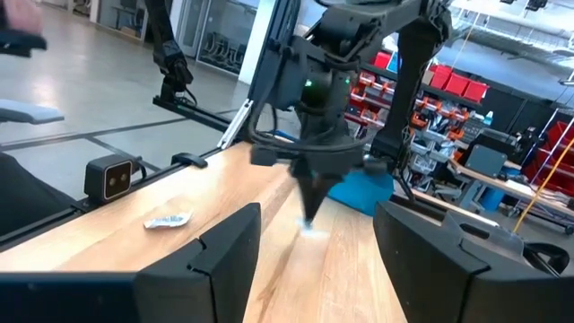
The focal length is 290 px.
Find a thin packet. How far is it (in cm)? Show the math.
Pixel: (174, 221)
Opposite edges: (144, 227), (190, 217)
Size in the image = √((190 − 144)² + (227 − 217)²) = 47 px
Real size ≈ 5.9 cm
Distance = focal length × real size ÷ size in the image = 290 × 5.9 ÷ 47 = 36.4 cm
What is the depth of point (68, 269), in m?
0.262
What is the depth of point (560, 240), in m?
3.354
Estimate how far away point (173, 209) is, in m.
0.396
